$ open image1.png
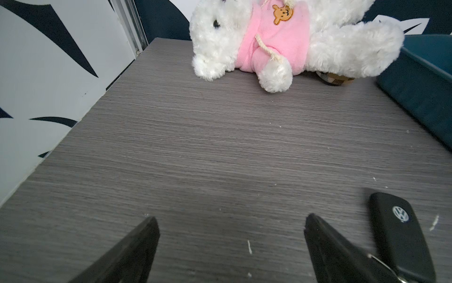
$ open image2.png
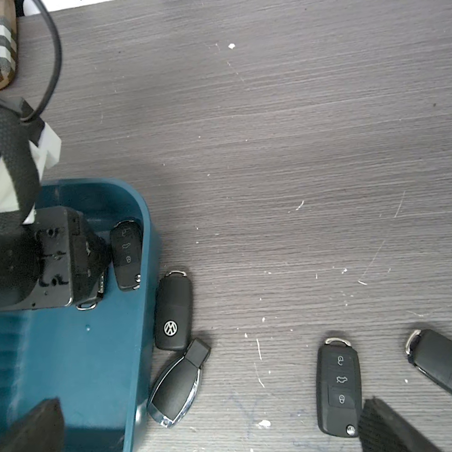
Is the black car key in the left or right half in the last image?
right
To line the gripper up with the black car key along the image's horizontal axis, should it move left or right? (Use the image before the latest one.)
right
